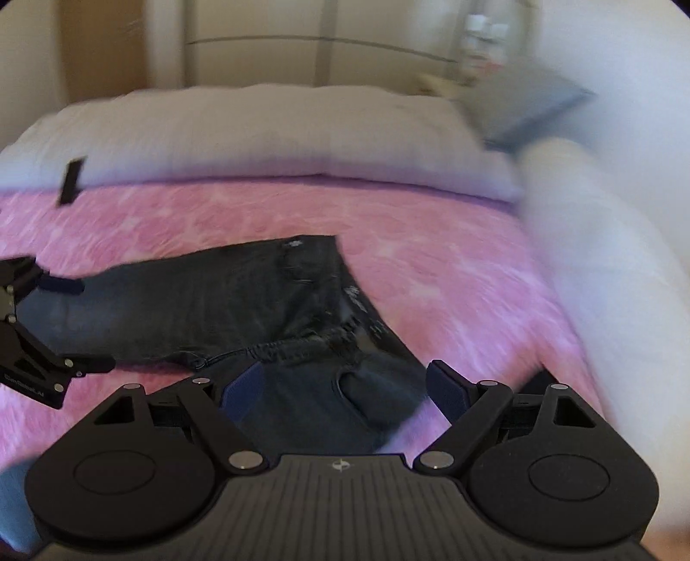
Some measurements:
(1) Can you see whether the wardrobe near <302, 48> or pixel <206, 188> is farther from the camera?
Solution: the wardrobe near <302, 48>
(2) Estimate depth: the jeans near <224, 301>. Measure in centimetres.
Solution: 51.9 cm
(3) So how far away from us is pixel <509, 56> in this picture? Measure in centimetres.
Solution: 102.9 cm
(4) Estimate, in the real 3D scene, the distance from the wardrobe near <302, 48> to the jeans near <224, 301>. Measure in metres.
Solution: 1.745 m
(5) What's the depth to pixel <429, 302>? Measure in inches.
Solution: 23.2 in
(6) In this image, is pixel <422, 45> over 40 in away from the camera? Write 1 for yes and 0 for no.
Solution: 1
